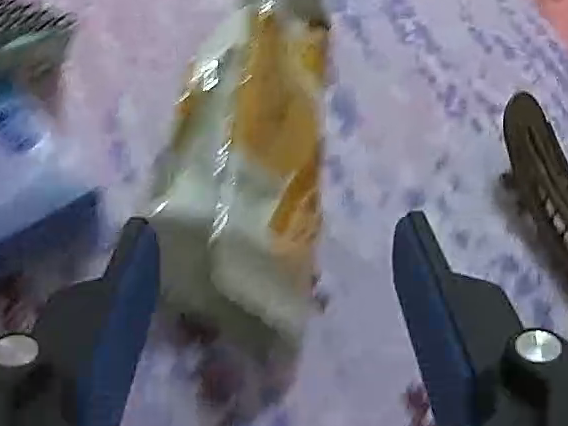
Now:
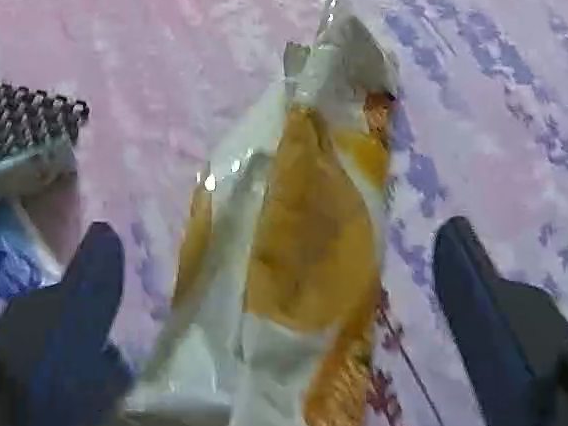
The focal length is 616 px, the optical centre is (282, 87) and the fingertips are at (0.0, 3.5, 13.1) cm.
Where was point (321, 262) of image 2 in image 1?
[283, 121]
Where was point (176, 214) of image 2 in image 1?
[150, 104]
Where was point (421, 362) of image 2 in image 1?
[337, 240]
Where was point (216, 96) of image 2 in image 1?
[181, 27]
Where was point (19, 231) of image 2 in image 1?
[22, 98]
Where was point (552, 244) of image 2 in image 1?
[445, 173]
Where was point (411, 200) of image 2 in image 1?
[335, 122]
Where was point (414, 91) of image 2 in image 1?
[343, 44]
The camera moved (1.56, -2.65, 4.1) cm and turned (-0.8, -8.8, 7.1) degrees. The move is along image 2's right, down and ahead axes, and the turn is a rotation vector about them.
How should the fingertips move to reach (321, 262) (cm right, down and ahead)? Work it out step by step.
Same point in image 1: (283, 121)
Lens distortion: small
With the camera's turn undone = (283, 121) rotated by (0.8, 8.8, -7.1) degrees = (382, 106)
Disparity in y = 106 − 262 = -156 px
Pixels from centre = 106 − 87 = 19 px
Depth = (focal length × move down − pixels from centre × move ahead) ÷ disparity = (616 × (-2.65) − 19 × 4.1) ÷ (-156) = (-1632.4 − 77.9) ÷ (-156) = -1710.3 ÷ (-156) = 11.0 cm
Right of the camera = (x − centre x) × depth ÷ focal length = (321 − 282) × 11.0 ÷ 616 = 0.7 cm
Down from the camera = (y − centre y) × depth ÷ focal length = (262 − 87) × 11.0 ÷ 616 = 3.1 cm
Offset = (right, down, depth) − fingertips = (0.7, 3.1, 11.0) − (0.0, 3.5, 13.1) = (0.7, -0.4, -2.1) cm
Between the fingers? yes
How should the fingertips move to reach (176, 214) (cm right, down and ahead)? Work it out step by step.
Same point in image 1: (150, 104)
Lens distortion: small
With the camera's turn undone = (150, 104) rotated by (0.8, 8.8, -7.1) degrees = (249, 105)
Disparity in y = 105 − 214 = -109 px
Pixels from centre = 105 − 87 = 18 px
Depth = (focal length × move down − pixels from centre × move ahead) ÷ disparity = (616 × (-2.65) − 18 × 4.1) ÷ (-109) = (-1632.4 − 73.8) ÷ (-109) = -1706.2 ÷ (-109) = 15.7 cm
Right of the camera = (x − centre x) × depth ÷ focal length = (176 − 282) × 15.7 ÷ 616 = -2.7 cm
Down from the camera = (y − centre y) × depth ÷ focal length = (214 − 87) × 15.7 ÷ 616 = 3.2 cm
Offset = (right, down, depth) − fingertips = (-2.7, 3.2, 15.7) − (0.0, 3.5, 13.1) = (-2.7, -0.3, 2.6) cm
Between the fingers? no
